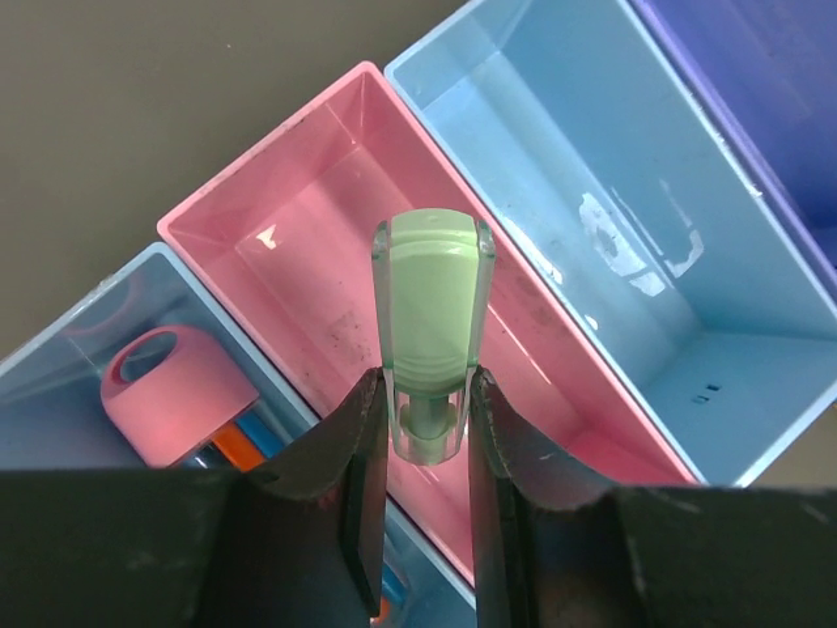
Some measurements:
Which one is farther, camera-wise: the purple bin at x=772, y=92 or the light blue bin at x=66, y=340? The purple bin, by depth.
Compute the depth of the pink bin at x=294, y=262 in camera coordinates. It's roughly 20.6 cm from the lens.
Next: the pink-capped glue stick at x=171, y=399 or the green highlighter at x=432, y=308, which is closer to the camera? The green highlighter, it seems.
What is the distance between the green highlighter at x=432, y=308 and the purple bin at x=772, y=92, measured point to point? Straight line: 19.8 cm.
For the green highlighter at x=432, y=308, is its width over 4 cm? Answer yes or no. no
